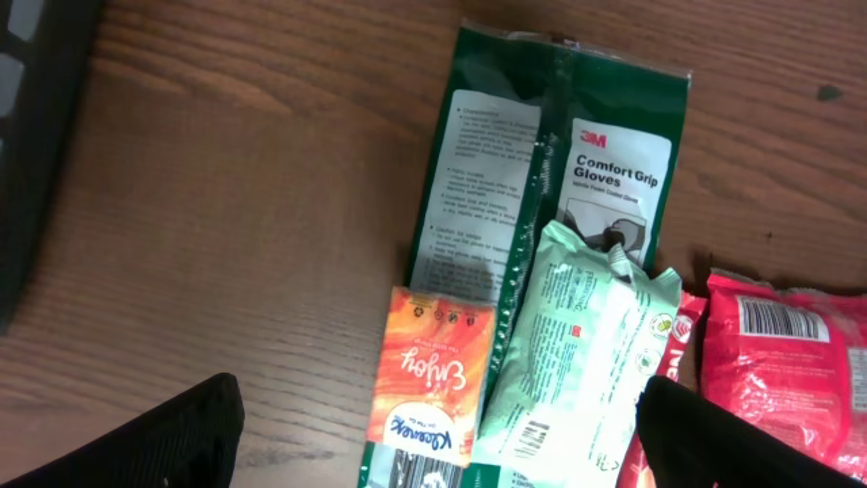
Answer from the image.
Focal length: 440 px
<question>To help someone find the pale green wipes packet at (600, 311), should I tell them to look left of the orange tissue packet at (438, 339) in the image?</question>
<answer>no</answer>
<question>On a mirror-reversed display of this view, which side of the pale green wipes packet at (600, 311) would the orange tissue packet at (438, 339) show up on, right or left?</question>
<answer>right</answer>
